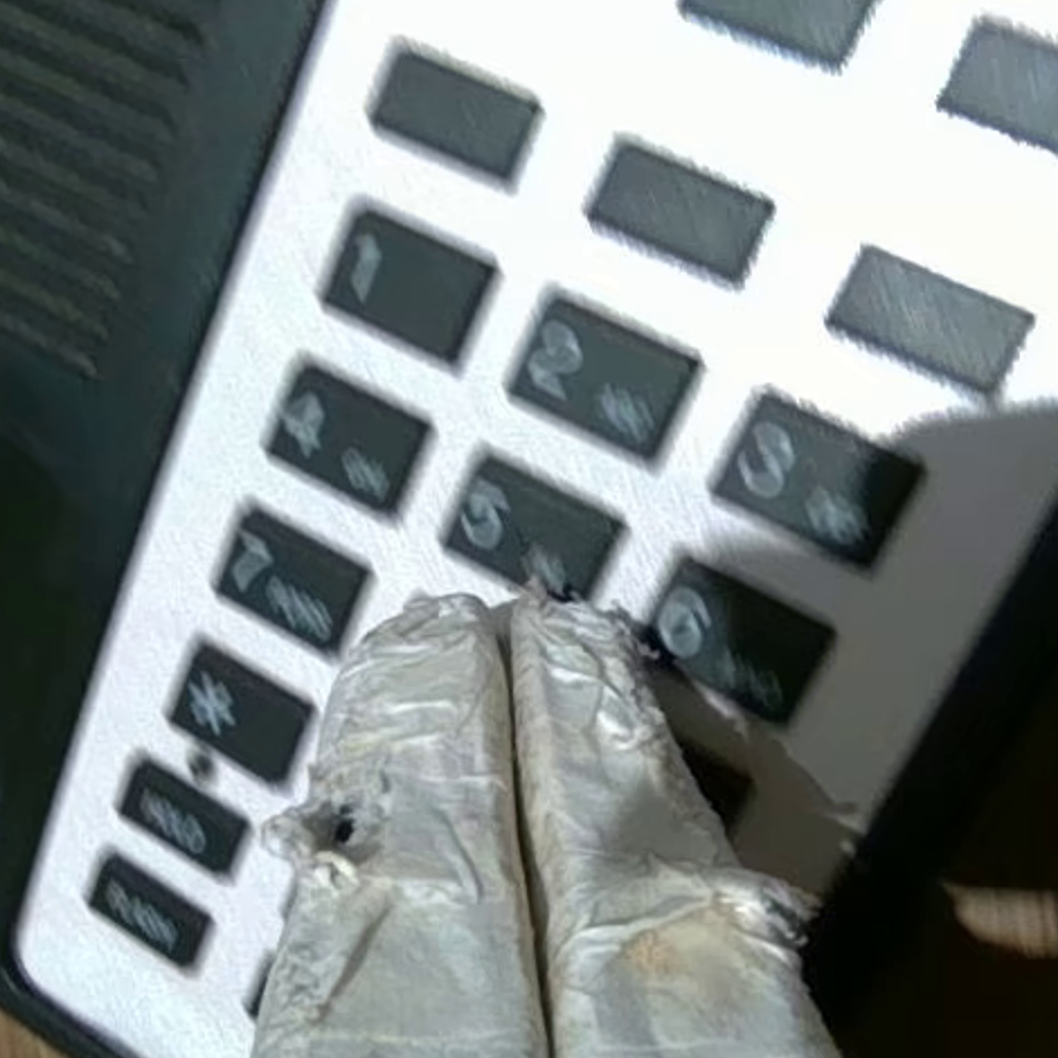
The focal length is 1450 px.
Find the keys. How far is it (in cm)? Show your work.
Position in the image: (593, 374)
Edge pixels: (528, 340), (675, 412)
Size in pixels = sqrt((675 - 528)**2 + (412 - 340)**2) = 164 px
Real size ~ 1.4 cm
Depth = focal length * real size / size in pixels = 1450 * 1.4 / 164 = 12.4 cm
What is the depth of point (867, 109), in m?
0.11
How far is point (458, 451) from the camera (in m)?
0.12
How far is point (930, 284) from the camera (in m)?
0.11
